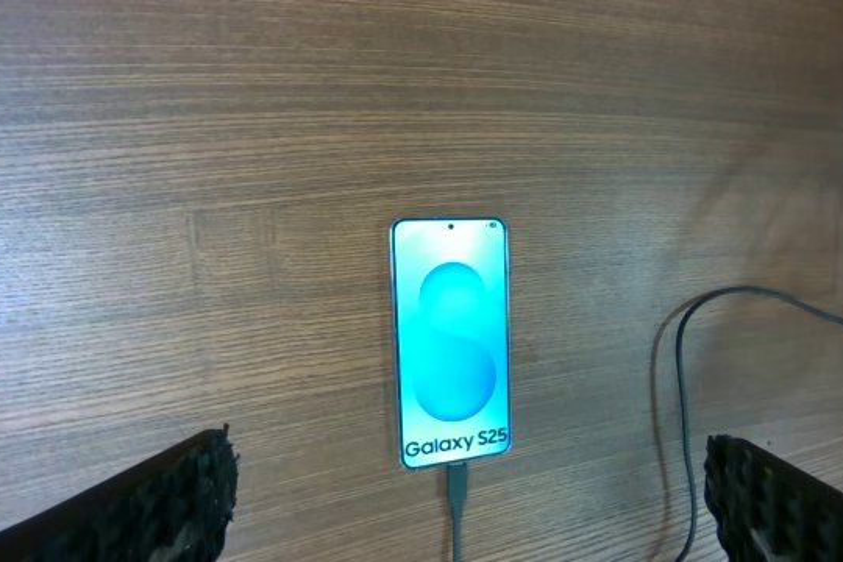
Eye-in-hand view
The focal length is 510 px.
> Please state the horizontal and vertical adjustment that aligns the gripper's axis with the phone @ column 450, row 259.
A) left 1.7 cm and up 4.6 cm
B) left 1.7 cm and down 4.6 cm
B)
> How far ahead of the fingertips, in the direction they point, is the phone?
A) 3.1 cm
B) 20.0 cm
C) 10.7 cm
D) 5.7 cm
B)
